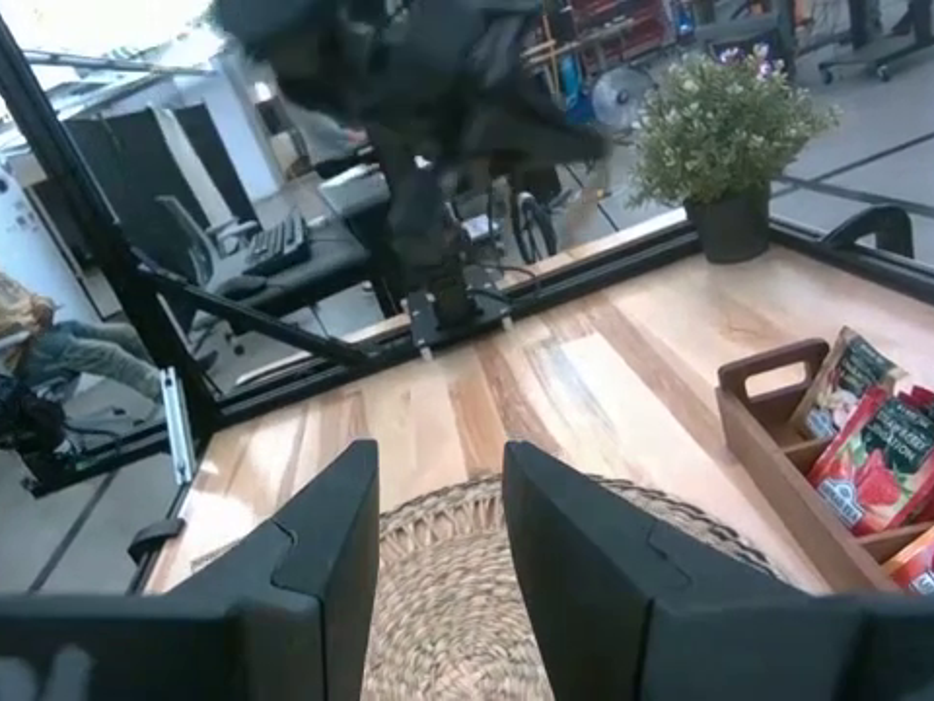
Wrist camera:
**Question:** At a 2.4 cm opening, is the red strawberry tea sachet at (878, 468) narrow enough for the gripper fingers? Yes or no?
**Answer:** no

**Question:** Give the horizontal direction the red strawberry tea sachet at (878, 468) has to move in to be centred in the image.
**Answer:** left

